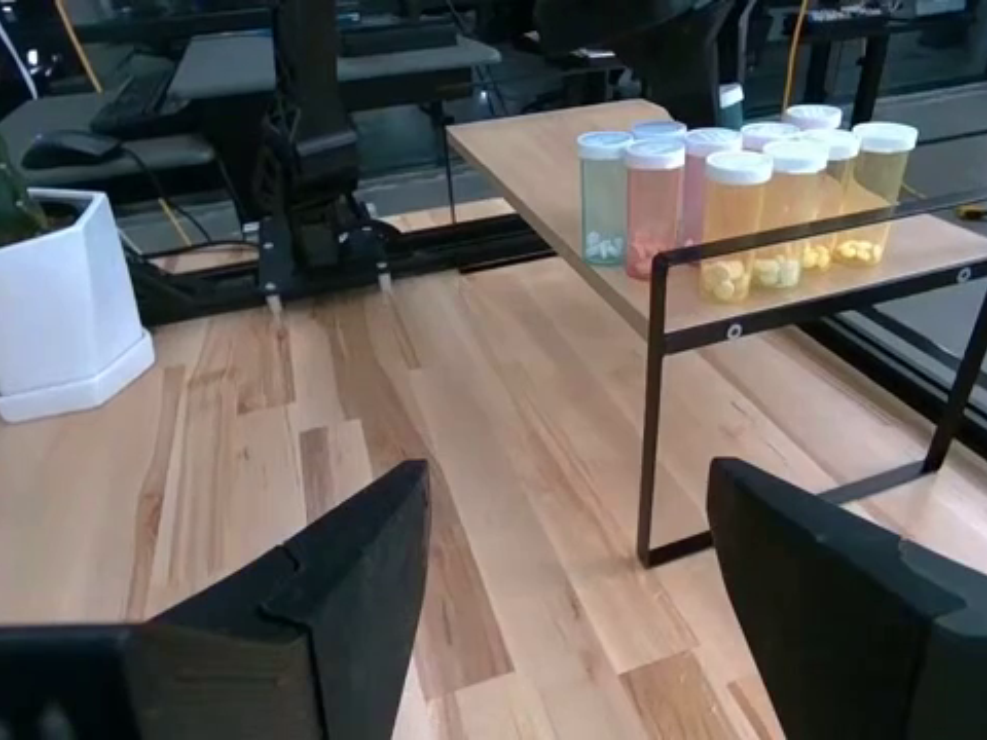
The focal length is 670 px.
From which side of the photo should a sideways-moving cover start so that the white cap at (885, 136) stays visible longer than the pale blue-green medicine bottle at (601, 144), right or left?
left
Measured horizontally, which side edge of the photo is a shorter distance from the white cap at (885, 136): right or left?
right
